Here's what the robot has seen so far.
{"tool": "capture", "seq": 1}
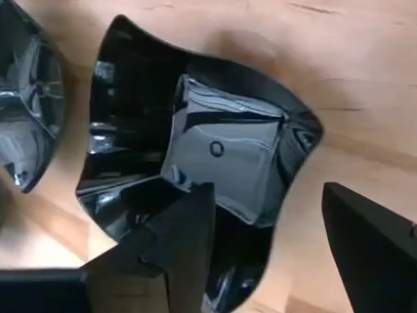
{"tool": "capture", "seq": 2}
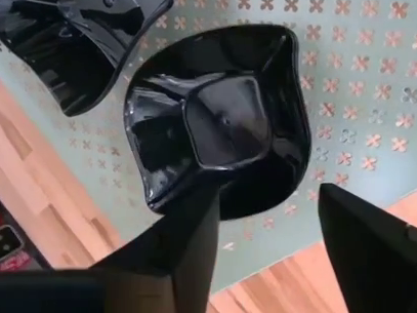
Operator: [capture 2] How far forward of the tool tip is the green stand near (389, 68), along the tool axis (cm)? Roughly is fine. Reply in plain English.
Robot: 5 centimetres in the pointing direction.
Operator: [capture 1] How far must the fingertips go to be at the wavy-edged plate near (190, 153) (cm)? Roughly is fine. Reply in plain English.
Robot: 3 centimetres, roughly.
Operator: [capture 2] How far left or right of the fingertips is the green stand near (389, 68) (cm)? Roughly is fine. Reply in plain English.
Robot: Probably 5 centimetres right.
